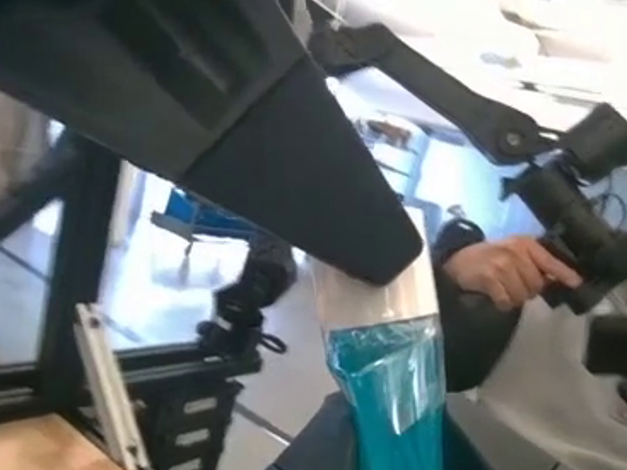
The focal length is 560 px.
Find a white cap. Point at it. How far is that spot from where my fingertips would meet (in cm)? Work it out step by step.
Where the fingertips would meet: at (401, 406), depth ~ 11.0 cm
White cap: at (356, 305), depth ~ 9.8 cm
Ahead = object depth - fingertip depth = 9.8 - 11.0 = -1.2 cm
Right of the fingertips ~ -0.9 cm
Down from the fingertips ~ -2.0 cm
Straight-line distance = sqrt(ahead**2 + right**2 + down**2) = sqrt((-1.2)**2 + (-0.9)**2 + (-2.0)**2) = 2.5 cm
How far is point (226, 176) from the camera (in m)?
0.086
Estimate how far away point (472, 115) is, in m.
0.500
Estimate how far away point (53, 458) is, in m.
0.448
